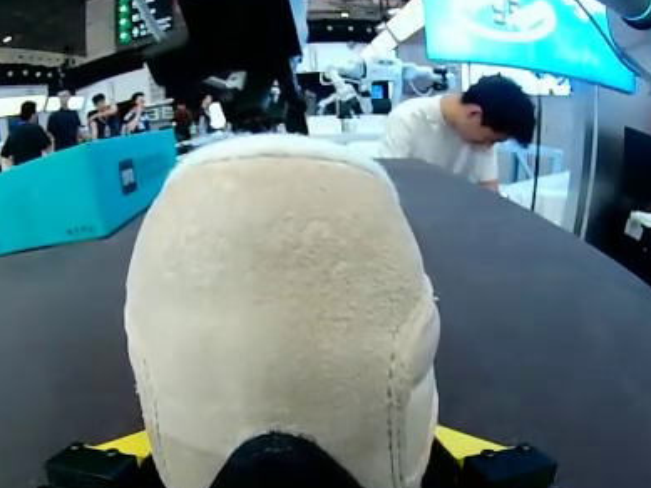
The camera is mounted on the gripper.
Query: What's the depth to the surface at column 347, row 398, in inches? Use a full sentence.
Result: From where the picture was taken, the surface at column 347, row 398 is about 2.6 in away.
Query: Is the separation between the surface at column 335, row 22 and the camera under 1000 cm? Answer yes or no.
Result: yes
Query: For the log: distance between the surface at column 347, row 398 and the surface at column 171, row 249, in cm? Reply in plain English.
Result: Straight-line distance, the surface at column 347, row 398 to the surface at column 171, row 249: 4.8 cm.
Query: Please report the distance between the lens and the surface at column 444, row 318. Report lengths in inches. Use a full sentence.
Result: The range from the camera to the surface at column 444, row 318 is 8.9 in.
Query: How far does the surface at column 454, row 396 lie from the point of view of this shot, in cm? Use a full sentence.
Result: The distance between the lens and the surface at column 454, row 396 is 15.7 cm.
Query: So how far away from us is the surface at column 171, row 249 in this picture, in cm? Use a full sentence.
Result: The camera is separated from the surface at column 171, row 249 by 7.1 cm.
